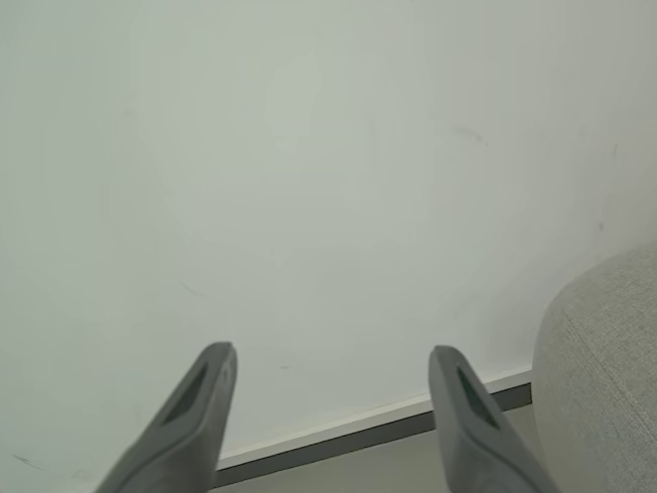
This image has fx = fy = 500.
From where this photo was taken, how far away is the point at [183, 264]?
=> Approx. 70.7 centimetres
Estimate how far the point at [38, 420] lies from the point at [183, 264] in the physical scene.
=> Approx. 43.5 centimetres
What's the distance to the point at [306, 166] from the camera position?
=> Approx. 64.8 centimetres
